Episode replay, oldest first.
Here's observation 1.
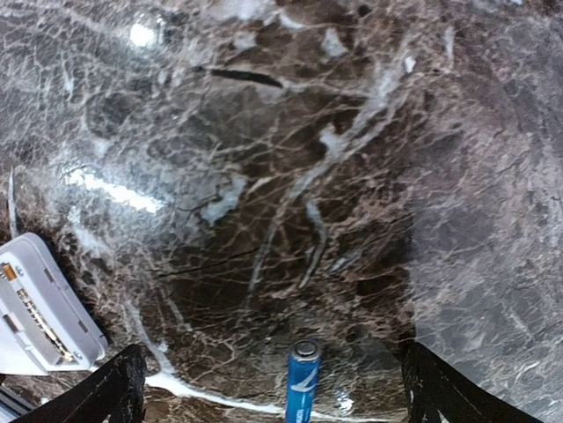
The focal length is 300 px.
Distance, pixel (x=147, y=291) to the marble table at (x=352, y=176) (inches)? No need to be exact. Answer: 3 inches
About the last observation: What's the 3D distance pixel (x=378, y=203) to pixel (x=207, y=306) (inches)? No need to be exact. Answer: 2 inches
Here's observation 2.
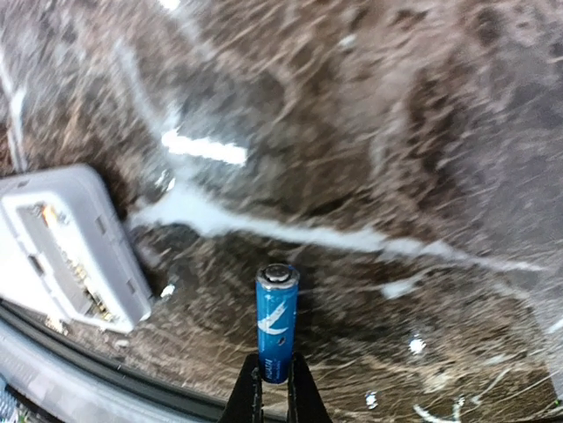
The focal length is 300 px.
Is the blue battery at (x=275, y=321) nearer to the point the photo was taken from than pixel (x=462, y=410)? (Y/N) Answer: Y
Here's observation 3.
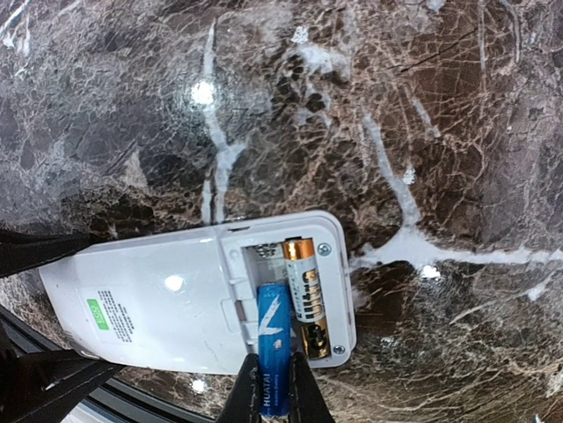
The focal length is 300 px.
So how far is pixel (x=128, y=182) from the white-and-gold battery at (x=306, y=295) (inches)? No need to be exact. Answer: 3 inches
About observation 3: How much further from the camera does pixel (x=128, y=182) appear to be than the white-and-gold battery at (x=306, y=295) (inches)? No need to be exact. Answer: 1 inch
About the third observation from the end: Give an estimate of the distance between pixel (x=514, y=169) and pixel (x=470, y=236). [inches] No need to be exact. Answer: 1 inch
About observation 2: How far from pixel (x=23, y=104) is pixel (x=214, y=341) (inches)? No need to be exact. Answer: 4 inches
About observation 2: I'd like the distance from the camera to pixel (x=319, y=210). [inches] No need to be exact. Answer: 3 inches
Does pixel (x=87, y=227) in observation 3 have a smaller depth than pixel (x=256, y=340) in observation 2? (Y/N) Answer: N
